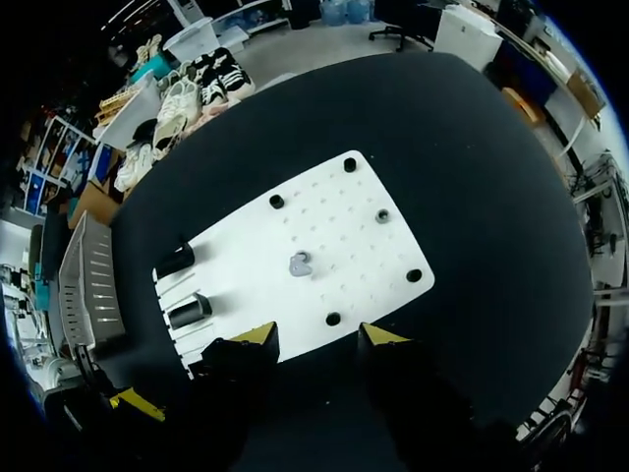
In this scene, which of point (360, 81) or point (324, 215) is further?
point (360, 81)

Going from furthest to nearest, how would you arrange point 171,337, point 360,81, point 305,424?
1. point 360,81
2. point 171,337
3. point 305,424

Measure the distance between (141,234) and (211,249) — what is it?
17.0 cm

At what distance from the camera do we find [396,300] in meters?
0.172

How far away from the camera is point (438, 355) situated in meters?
0.163

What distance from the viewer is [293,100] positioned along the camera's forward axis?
0.772 feet

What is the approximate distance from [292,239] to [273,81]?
1.657m

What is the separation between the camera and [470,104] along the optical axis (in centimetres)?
20.2

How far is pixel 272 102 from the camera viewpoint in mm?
240

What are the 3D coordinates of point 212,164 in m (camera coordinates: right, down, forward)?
(-0.140, -0.109, 0.234)

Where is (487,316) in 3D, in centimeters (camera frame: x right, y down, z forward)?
(18.4, 7.5, 16.0)

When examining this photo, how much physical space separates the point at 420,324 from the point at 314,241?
129 millimetres

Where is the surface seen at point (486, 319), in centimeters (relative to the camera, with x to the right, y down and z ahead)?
(18.1, 7.8, 16.0)

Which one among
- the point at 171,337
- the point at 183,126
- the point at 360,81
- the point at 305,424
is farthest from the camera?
the point at 183,126

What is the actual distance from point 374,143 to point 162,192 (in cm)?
30.6

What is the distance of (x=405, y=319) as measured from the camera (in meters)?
0.175

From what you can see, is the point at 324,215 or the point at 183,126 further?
the point at 183,126

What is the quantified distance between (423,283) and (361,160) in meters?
0.135

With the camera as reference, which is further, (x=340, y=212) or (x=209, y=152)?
(x=209, y=152)

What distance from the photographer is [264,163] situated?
22.1 cm

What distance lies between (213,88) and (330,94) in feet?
2.009

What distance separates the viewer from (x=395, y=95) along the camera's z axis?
0.712 feet

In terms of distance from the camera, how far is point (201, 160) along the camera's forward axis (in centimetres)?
23.9
